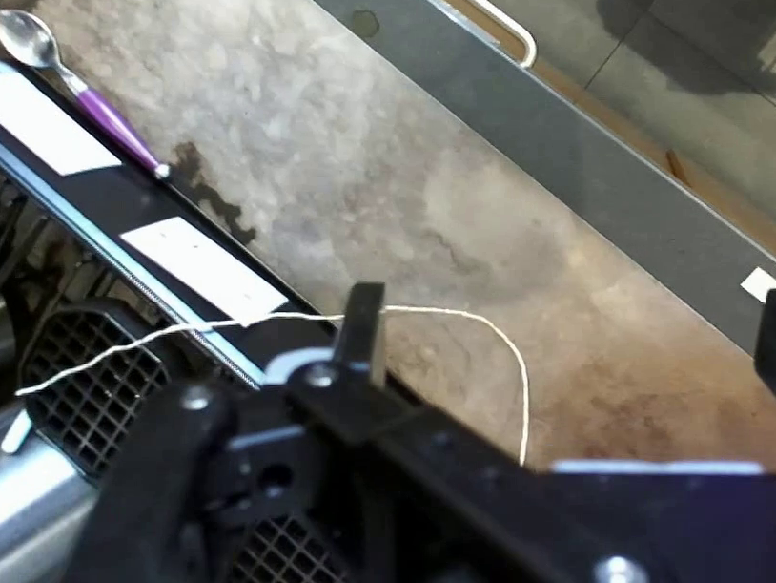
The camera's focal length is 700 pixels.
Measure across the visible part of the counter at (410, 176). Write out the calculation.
Real span ≈ 20.6 cm
Endpoints: (315, 304), (501, 55)
Apparent span = √((501 - 315)² + (304 - 55)²) = 311 px
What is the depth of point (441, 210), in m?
0.443
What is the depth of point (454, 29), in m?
0.423
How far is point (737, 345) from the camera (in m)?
0.407
